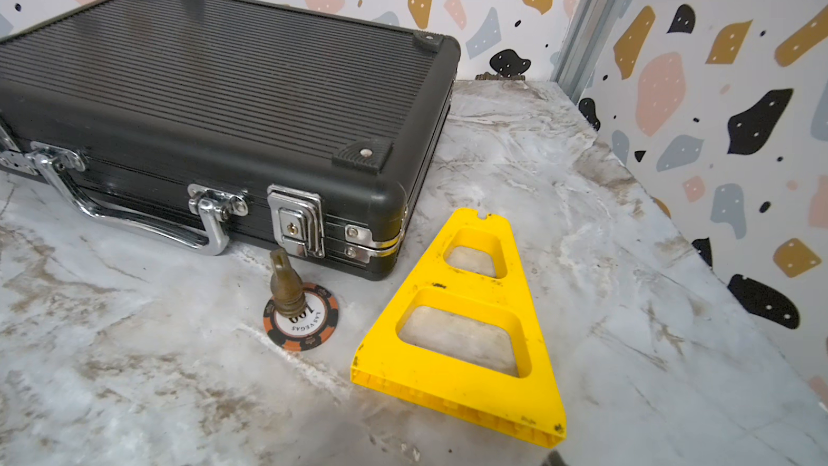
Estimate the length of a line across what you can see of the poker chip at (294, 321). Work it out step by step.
Real size ~ 4.0 cm
Edges: (267, 334), (337, 302)
Size in pixels = sqrt((337 - 267)**2 + (334 - 302)**2) = 77 px
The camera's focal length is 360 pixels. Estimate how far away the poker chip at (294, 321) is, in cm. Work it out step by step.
Depth = focal length * real size / size in pixels = 360 * 4.0 / 77 = 18.7 cm
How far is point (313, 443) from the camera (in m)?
0.156
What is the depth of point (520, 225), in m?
0.247
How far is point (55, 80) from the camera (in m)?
0.208
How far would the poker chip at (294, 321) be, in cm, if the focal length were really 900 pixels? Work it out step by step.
Depth = focal length * real size / size in pixels = 900 * 4.0 / 77 = 46.8 cm
